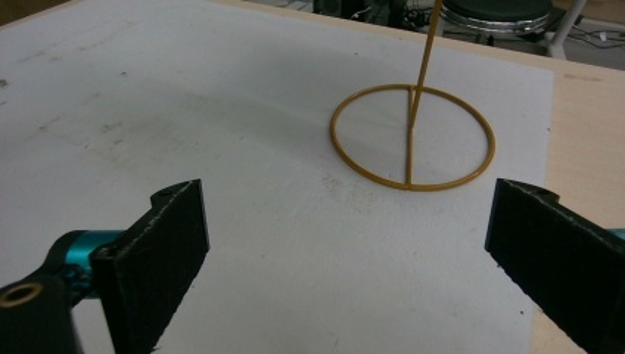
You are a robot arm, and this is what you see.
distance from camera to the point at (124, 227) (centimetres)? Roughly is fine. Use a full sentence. The point at (124, 227) appears at a camera distance of 25 cm.
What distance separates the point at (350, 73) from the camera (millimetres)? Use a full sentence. Along the camera's viewing axis, the point at (350, 73) is 390 mm out.
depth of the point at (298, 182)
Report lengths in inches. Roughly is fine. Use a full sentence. The distance between the lens and the point at (298, 182) is 11 in.
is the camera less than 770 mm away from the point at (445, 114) Yep
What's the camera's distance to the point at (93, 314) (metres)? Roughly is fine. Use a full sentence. The point at (93, 314) lies at roughly 0.21 m from the camera.
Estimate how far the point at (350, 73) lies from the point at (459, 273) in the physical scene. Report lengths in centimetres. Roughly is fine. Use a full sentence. Measured in 3D, the distance from the point at (459, 273) to the point at (350, 73) is 27 cm.
